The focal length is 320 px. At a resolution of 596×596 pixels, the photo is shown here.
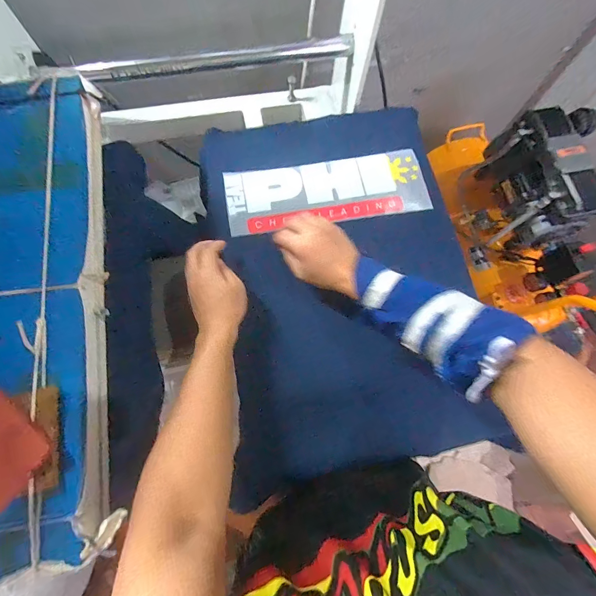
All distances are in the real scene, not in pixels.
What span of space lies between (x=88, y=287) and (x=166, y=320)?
20.5 centimetres

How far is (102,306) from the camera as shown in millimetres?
411

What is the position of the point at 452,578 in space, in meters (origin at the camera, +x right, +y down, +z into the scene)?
(0.098, 0.179, 0.206)

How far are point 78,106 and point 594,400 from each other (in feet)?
2.20

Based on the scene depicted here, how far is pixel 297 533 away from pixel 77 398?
1.032 feet

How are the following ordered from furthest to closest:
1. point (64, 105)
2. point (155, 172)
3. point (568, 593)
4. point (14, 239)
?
point (155, 172) > point (64, 105) > point (14, 239) > point (568, 593)

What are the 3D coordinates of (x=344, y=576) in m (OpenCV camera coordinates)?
(0.038, 0.227, 0.263)

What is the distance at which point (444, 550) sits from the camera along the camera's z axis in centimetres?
22.7

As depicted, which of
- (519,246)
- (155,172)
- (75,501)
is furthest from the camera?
(155,172)

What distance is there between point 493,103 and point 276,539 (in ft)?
5.41

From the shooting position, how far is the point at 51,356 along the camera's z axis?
1.146ft

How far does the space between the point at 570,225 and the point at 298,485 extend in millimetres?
801

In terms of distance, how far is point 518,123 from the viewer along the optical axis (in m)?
0.77

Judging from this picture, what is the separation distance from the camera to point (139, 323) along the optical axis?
1.668ft

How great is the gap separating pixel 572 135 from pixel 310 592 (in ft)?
3.27

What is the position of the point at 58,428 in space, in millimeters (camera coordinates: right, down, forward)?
(-243, 132, 328)

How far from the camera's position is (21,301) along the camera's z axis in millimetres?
404

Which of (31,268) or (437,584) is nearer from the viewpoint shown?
(437,584)

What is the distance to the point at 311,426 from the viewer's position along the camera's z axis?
0.47 metres

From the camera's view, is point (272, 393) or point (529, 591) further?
point (272, 393)

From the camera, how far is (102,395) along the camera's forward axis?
0.38m

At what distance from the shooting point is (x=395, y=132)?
645 mm

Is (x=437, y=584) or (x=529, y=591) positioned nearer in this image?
(x=529, y=591)
